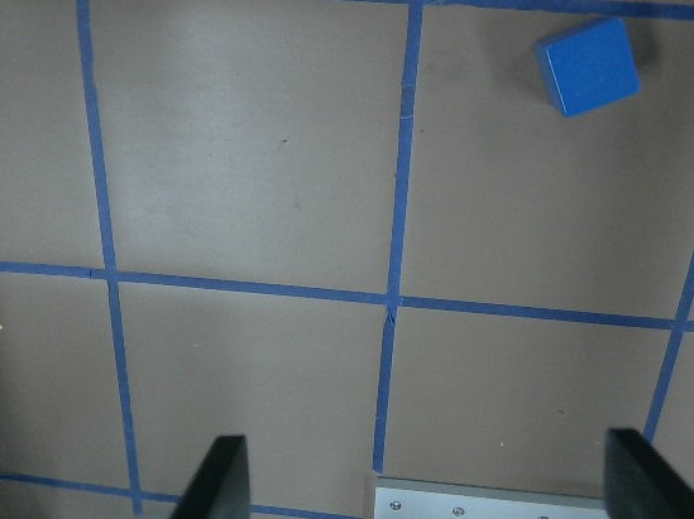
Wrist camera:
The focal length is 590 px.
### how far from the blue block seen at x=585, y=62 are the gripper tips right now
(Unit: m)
around 0.30 m

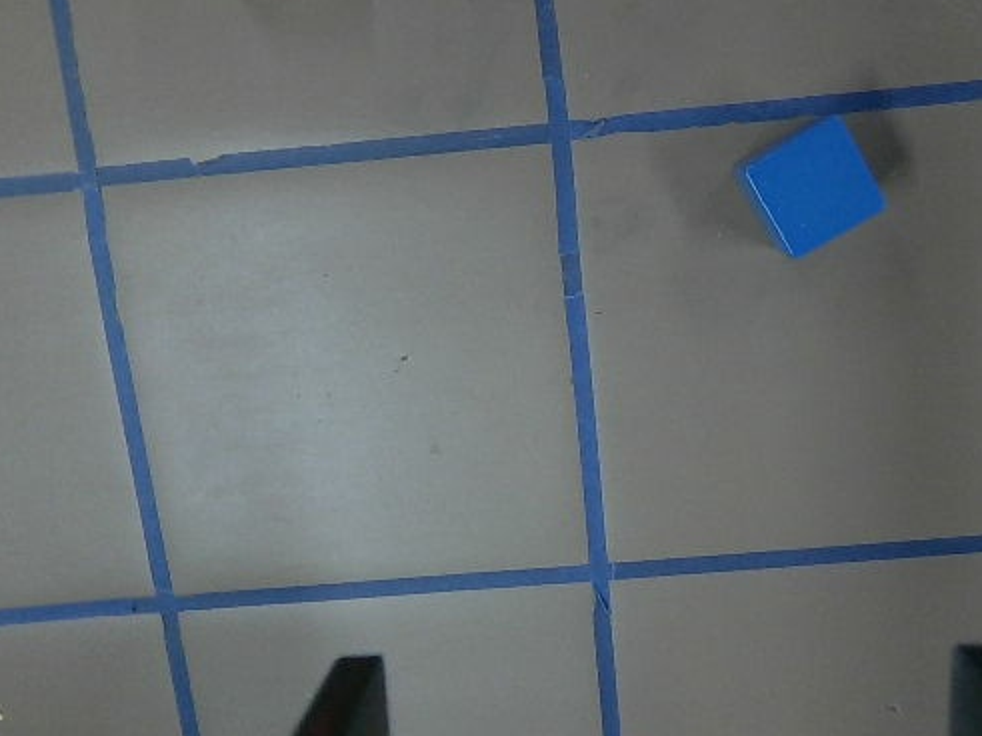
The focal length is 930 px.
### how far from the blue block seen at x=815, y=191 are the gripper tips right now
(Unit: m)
around 0.30 m

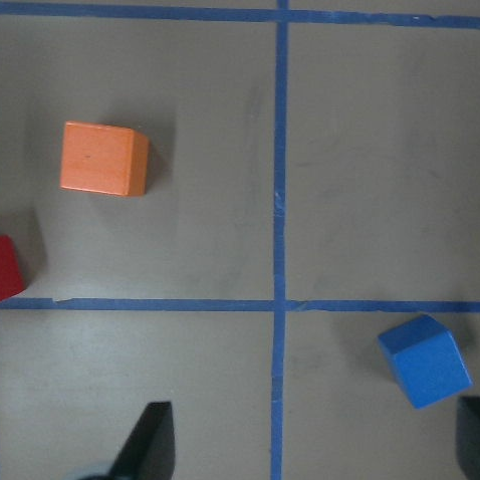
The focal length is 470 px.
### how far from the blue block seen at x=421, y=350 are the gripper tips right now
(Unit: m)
around 0.22 m

